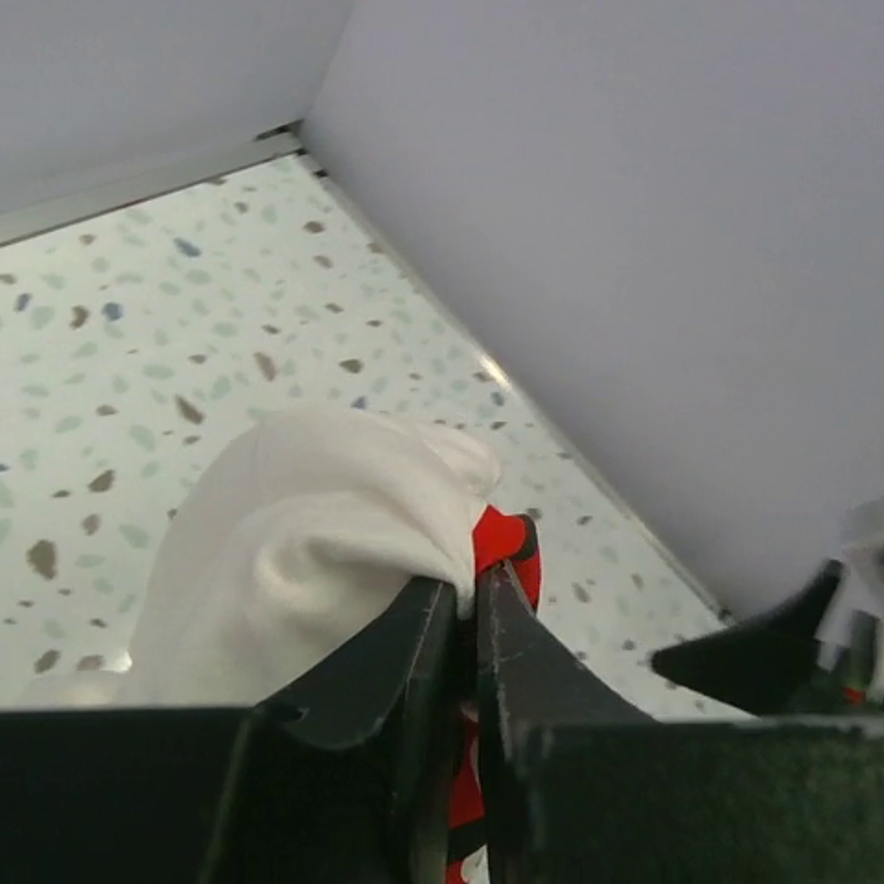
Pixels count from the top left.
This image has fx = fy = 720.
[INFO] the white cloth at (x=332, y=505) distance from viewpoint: 13.5cm
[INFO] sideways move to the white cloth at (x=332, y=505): 2.5cm left
